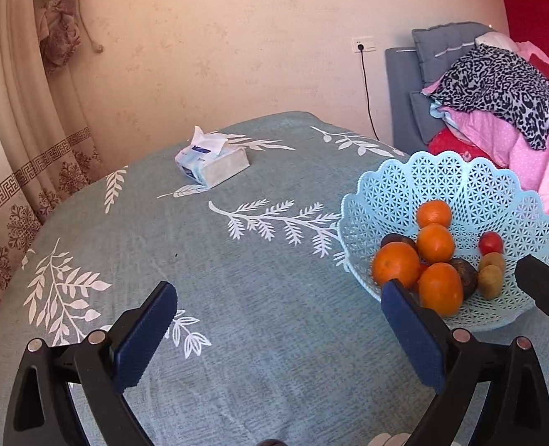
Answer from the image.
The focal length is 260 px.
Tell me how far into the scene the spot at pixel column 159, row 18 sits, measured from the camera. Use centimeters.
78.7 cm
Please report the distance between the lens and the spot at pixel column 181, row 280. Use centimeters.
26.8 cm
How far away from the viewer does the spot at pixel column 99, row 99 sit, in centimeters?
87.4 cm
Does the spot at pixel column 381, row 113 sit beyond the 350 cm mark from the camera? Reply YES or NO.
NO
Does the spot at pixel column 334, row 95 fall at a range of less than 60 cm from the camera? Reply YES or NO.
NO
